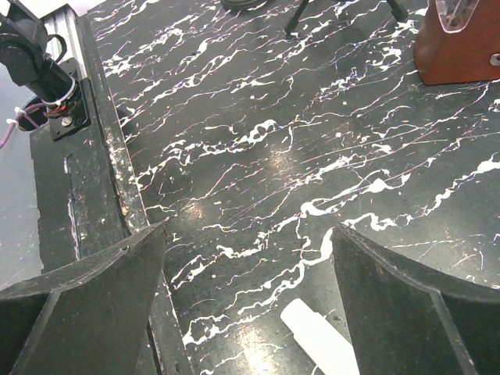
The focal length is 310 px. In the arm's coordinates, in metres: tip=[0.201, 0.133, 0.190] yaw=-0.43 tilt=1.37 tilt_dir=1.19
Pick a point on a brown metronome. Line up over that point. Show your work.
Brown metronome: pixel (457, 46)
Going straight down, the gripper lands at: (292, 295)
Error right in the picture ≈ 0.196 m
Error up in the picture ≈ 0.235 m
Picture right, in the arm's axes = (cos(yaw), sin(yaw)) = (cos(-0.43), sin(-0.43)) = (0.909, -0.417)
Picture up, in the arm's axes = (-sin(yaw), cos(yaw)) = (0.417, 0.909)
Move = error right × picture right + error up × picture up = 0.196 × (0.909, -0.417) + 0.235 × (0.417, 0.909) = (0.276, 0.132) m
Target = tip + move = (0.201, 0.133) + (0.276, 0.132) = (0.477, 0.265) m
Length of the move = √(0.276² + 0.132²) = 0.306 m
Lined up before moving (within 0.02 m)? 0.306 ≥ 0.02, so no
